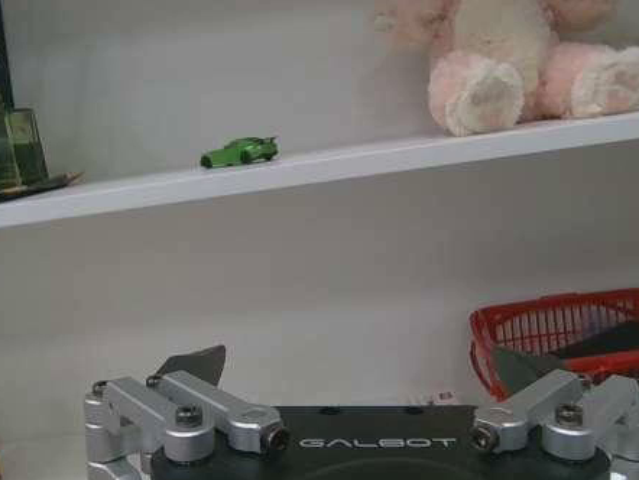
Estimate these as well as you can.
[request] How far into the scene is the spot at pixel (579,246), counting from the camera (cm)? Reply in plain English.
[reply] The spot at pixel (579,246) appears at a camera distance of 70.8cm.
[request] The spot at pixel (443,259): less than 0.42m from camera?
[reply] Nope
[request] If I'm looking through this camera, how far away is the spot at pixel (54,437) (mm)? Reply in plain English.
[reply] The depth of the spot at pixel (54,437) is 802mm.
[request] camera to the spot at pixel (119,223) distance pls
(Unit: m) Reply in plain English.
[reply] In camera coordinates, the spot at pixel (119,223) has a depth of 0.732m.
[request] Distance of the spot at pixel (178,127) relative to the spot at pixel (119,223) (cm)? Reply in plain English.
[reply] A string stretched from the spot at pixel (119,223) to the spot at pixel (178,127) would measure 14.7cm.
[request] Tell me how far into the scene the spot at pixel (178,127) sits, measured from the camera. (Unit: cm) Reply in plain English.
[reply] Measured from the camera, the spot at pixel (178,127) is 70.2cm away.
